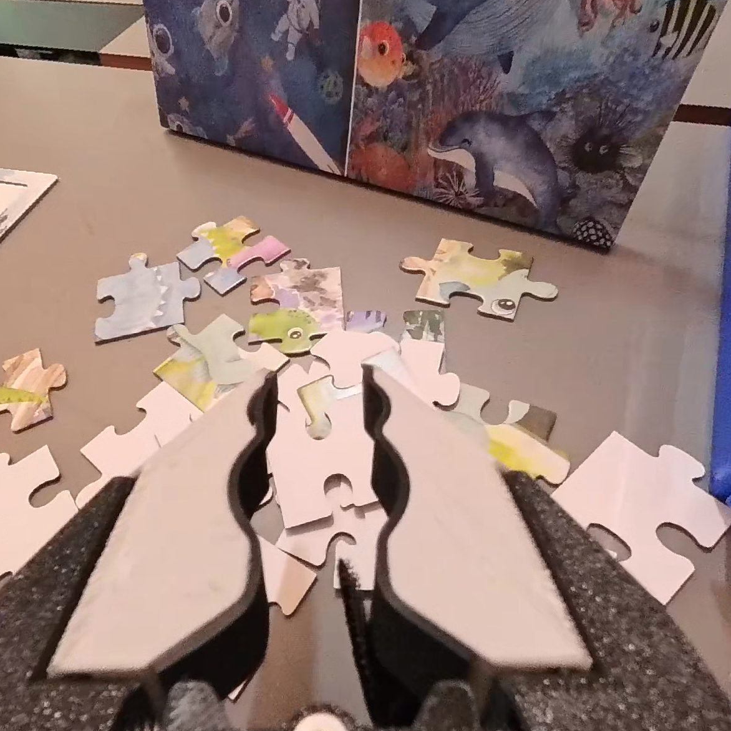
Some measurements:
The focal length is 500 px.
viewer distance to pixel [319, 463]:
0.192m
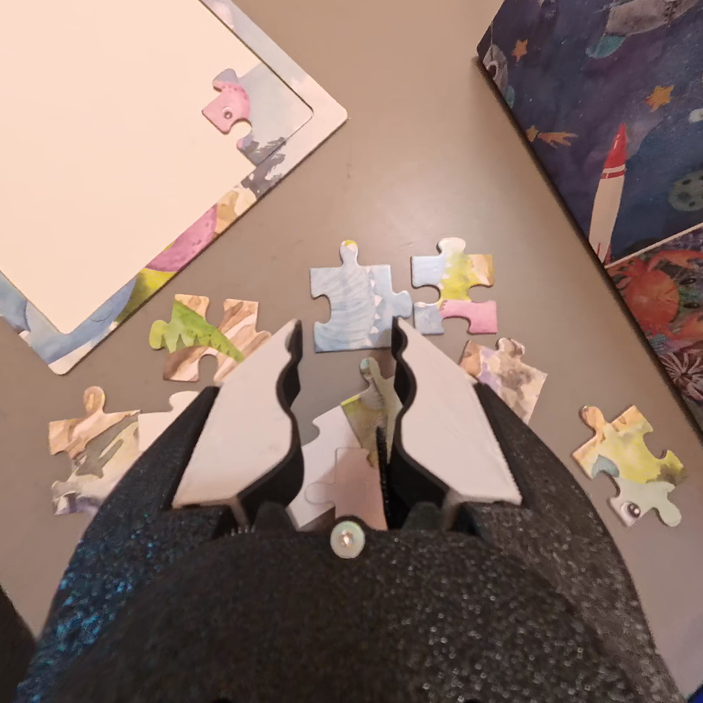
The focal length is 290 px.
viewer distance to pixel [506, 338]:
0.165m
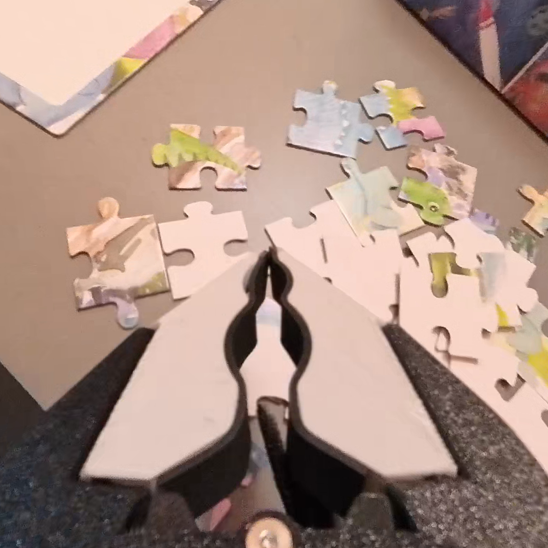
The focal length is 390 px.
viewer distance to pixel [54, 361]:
0.184m
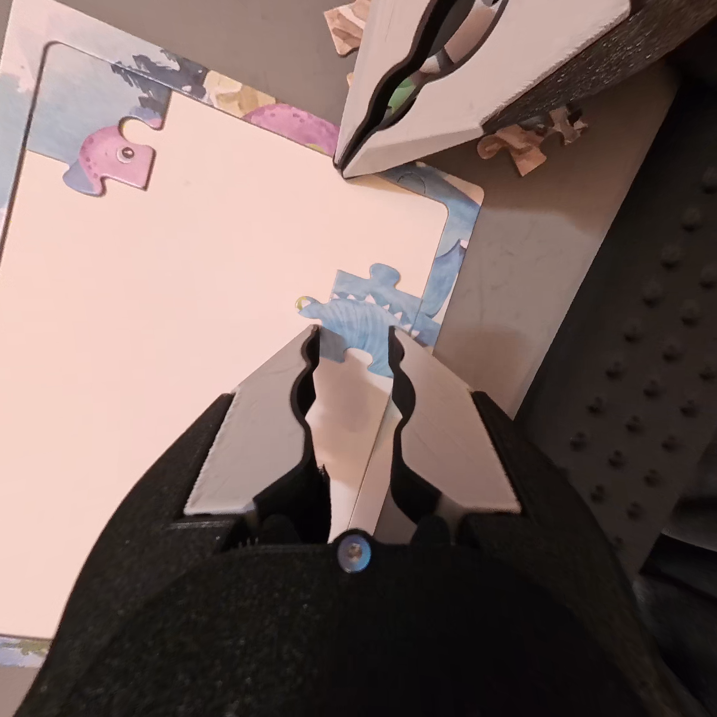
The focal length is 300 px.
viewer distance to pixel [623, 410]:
0.164m
